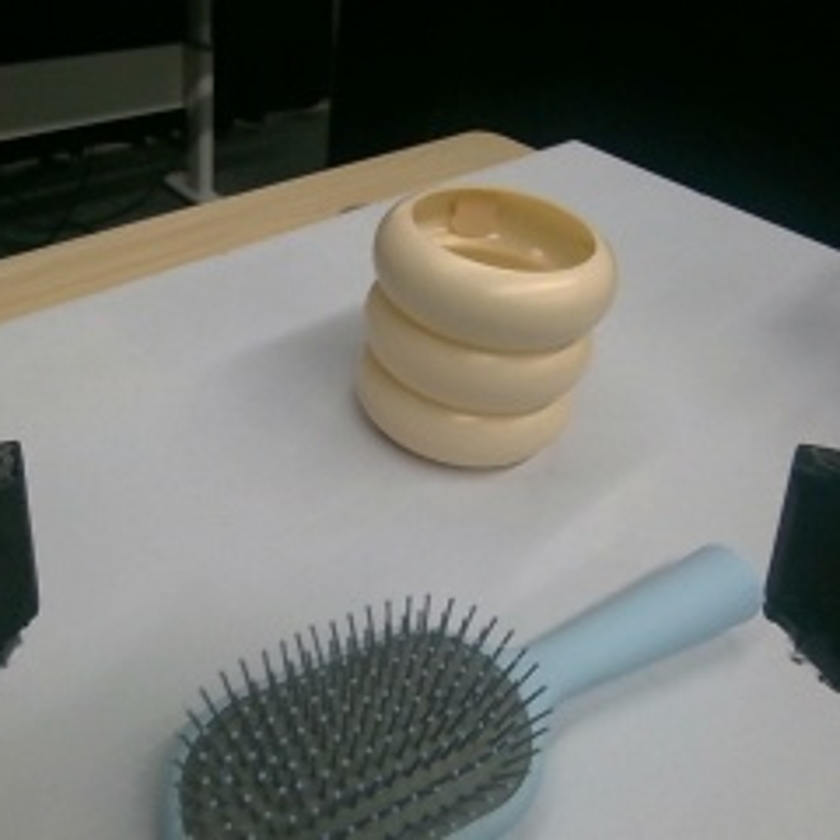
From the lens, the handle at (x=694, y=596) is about 27.5 cm away.
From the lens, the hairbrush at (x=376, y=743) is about 21.6 cm away.
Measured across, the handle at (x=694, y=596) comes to 2.6 cm.
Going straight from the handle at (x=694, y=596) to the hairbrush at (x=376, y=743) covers 13.6 cm.
